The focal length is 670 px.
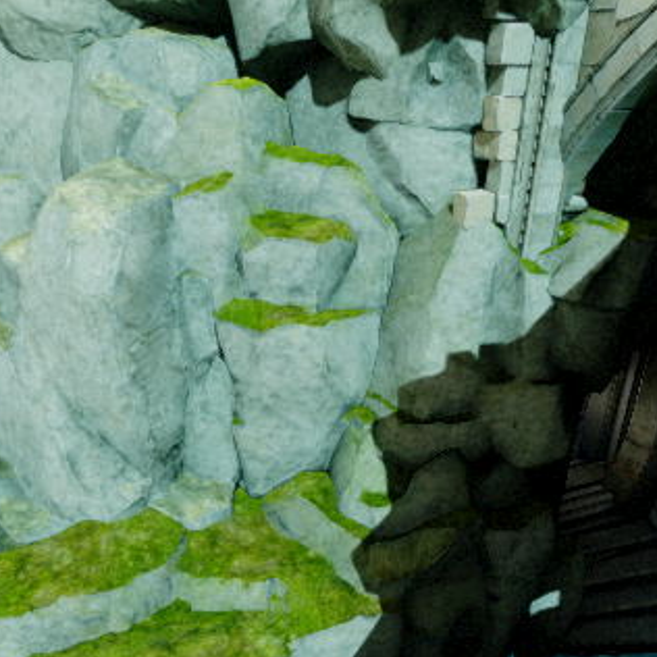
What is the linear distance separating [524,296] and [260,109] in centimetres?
515

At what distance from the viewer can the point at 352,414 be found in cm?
1103

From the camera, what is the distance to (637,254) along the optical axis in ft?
30.6

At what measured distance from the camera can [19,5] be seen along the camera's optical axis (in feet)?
37.9

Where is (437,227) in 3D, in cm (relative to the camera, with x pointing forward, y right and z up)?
(1036, 168, 148)

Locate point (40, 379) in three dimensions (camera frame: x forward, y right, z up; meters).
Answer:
(10.20, -4.41, -0.83)

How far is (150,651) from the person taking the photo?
29.7ft

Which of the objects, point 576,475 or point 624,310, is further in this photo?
point 576,475

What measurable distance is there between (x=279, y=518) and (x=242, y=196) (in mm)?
5351

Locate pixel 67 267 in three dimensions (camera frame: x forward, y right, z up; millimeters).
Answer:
(9164, -3526, 778)

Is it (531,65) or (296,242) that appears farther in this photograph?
(296,242)

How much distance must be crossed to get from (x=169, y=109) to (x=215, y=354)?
4.09m

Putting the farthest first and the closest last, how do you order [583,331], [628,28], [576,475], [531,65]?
[576,475] > [583,331] > [531,65] > [628,28]

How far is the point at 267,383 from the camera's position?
10.6 metres

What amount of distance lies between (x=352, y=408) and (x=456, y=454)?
188cm

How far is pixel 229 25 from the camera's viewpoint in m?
11.8

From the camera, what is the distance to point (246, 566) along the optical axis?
1015cm

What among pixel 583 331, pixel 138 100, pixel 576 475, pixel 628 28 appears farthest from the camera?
pixel 576 475

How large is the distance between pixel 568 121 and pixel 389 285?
3547mm

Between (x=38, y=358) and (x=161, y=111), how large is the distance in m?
4.47

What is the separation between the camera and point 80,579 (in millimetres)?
9326

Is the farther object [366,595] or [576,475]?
[576,475]

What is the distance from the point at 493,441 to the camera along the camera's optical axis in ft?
35.1
